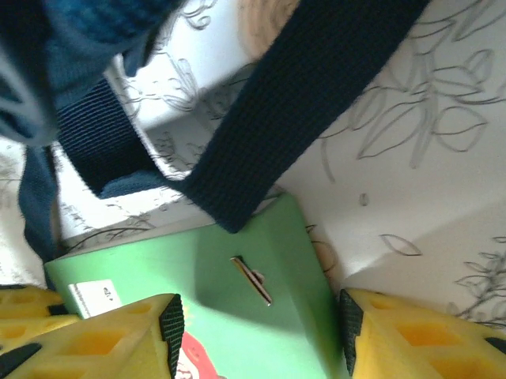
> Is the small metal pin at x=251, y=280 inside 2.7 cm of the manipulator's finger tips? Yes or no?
yes
